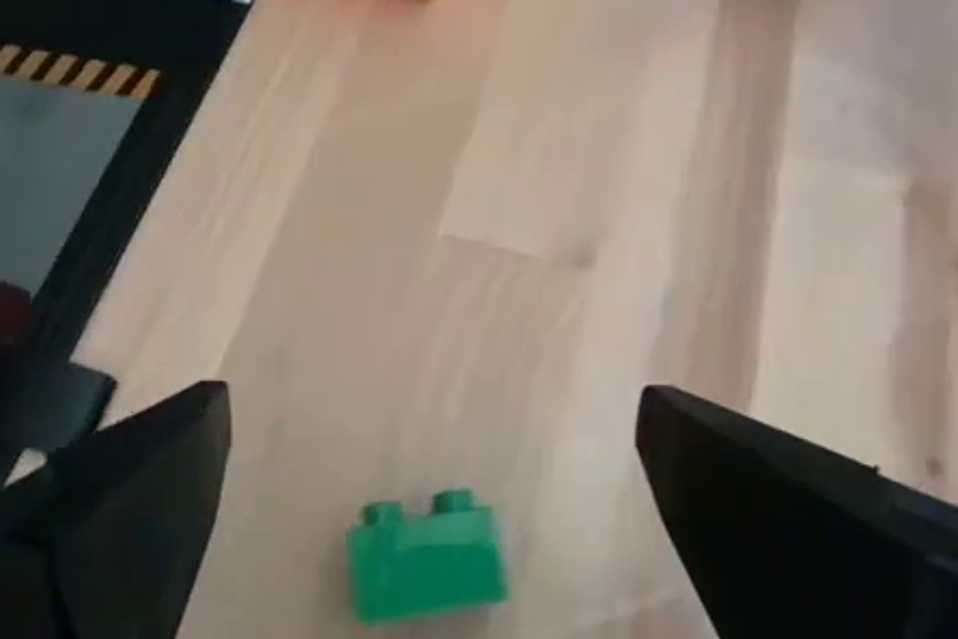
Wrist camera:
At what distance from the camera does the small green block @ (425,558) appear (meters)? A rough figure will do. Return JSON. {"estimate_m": 0.14}
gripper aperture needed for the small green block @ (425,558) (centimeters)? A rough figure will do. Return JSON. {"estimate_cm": 2}
